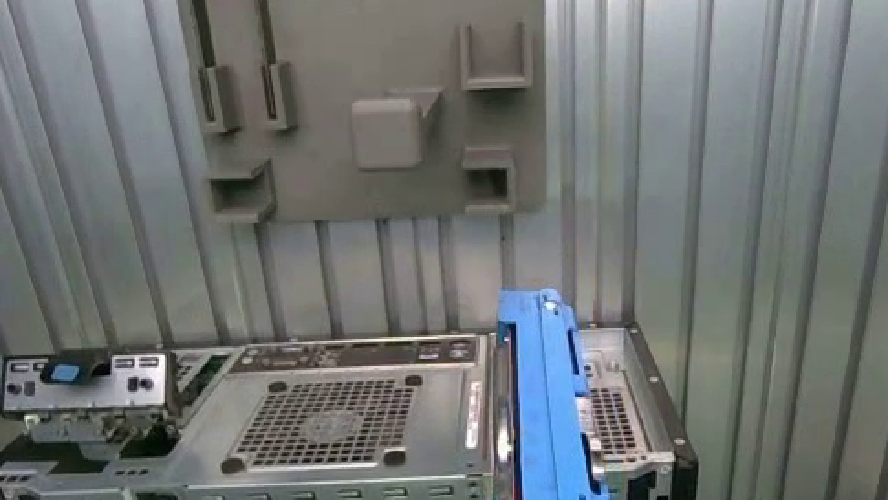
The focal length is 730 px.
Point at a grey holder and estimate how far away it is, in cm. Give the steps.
Location: (390, 127)
Edges: (351, 132), (432, 127)
Apparent size = sqrt((432 - 351)^2 + (132 - 127)^2) = 81 px
Actual size: about 3.4 cm
Depth = focal length * actual size / apparent size = 730 * 3.4 / 81 = 30.6 cm
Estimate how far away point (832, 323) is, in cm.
49.3
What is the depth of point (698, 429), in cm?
52.9
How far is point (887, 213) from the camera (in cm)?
46.2
